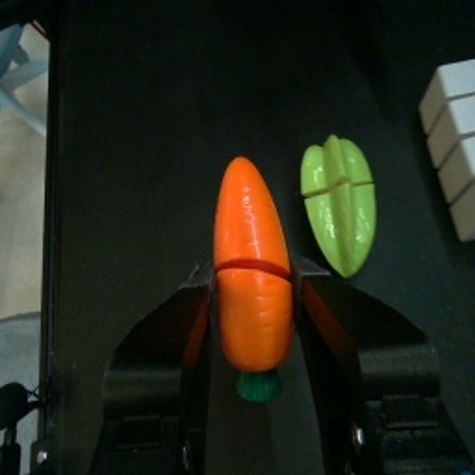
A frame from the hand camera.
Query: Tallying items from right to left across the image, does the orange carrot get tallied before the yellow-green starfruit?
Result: No
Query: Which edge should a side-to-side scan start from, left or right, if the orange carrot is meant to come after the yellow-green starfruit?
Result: Right
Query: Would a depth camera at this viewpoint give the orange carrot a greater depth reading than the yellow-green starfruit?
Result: No
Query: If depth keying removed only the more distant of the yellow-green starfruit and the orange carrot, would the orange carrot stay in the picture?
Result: Yes
